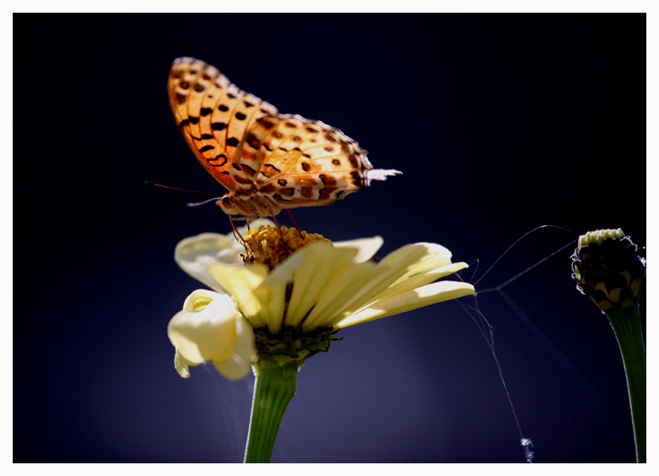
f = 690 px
Measured from the camera, the white flower at (297, 291) is 147 mm away.
From the butterfly at (262, 147) to the white flower at (297, 291) it is 50 mm.
A ruler laid along the white flower at (297, 291) would read about 62 mm.
